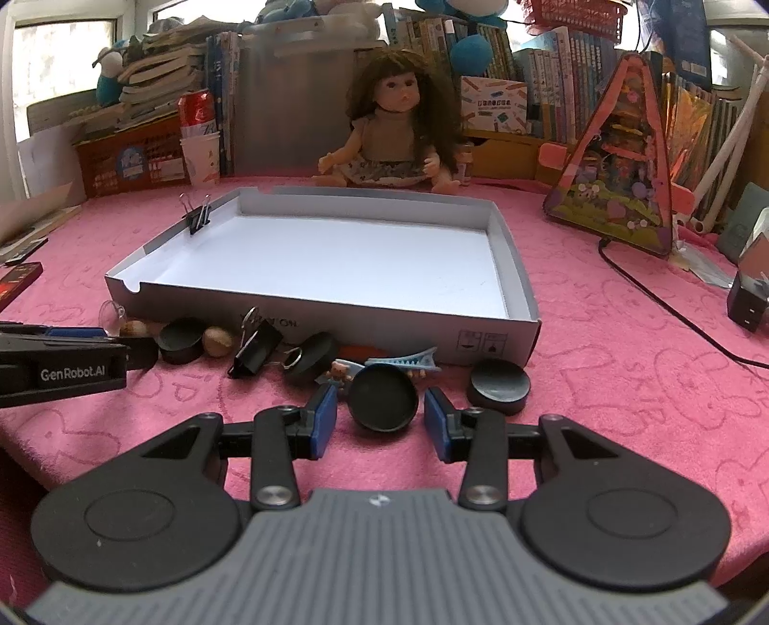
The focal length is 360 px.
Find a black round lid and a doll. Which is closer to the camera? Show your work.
Black round lid: pixel (383, 400), depth ≈ 16.6 cm
Doll: pixel (404, 137), depth ≈ 49.7 cm
Depths: 16.6 < 49.7
Closer to the camera: black round lid
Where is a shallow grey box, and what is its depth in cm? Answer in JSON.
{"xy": [399, 272], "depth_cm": 29.0}
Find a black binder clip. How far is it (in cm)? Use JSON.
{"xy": [260, 341], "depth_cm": 19.1}
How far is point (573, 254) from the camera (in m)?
0.341
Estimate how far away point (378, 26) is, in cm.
52.9
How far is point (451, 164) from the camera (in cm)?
51.1
